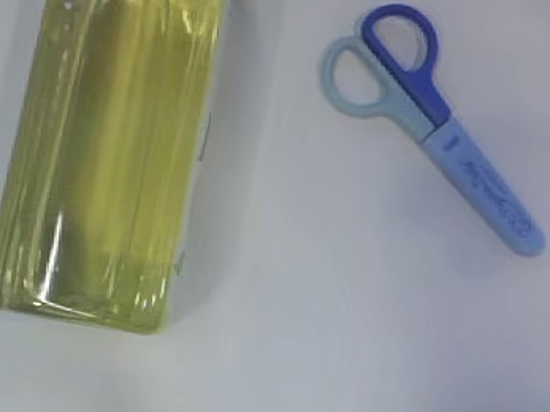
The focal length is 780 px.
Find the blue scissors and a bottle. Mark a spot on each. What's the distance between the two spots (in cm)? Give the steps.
Blue scissors: pixel (431, 124), depth ≈ 32.4 cm
Bottle: pixel (114, 130), depth ≈ 25.7 cm
Offset across the image ≈ 11.6 cm
Depth offset = 32.4 − 25.7 = 6.7 cm
Straight-line distance = √(offset across the image² + depth offset²) = √(11.6² + 6.7²) = 13.4 cm
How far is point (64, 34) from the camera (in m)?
0.26
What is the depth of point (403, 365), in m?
0.32
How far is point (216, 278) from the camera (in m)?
0.31
